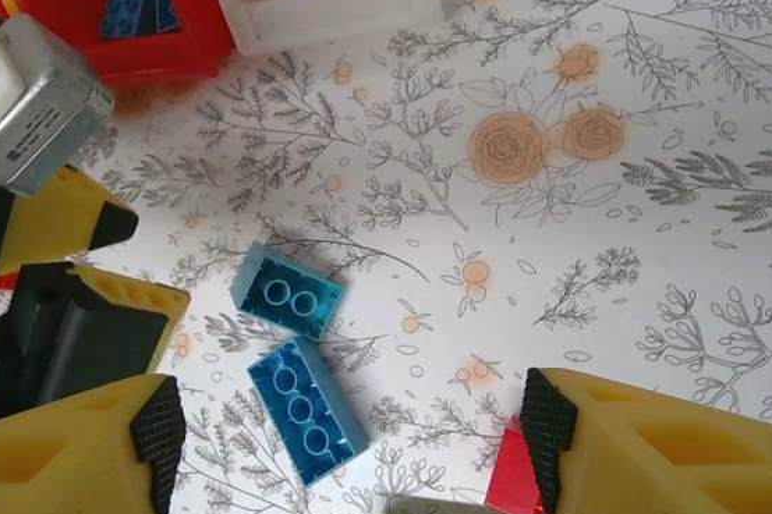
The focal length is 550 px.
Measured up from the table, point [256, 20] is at 0.04 m.
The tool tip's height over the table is 0.18 m.
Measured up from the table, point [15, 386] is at 0.15 m.
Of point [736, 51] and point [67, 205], point [736, 51] is lower.
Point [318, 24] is 0.03 m above the table.
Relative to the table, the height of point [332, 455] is 0.02 m.
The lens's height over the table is 0.28 m.
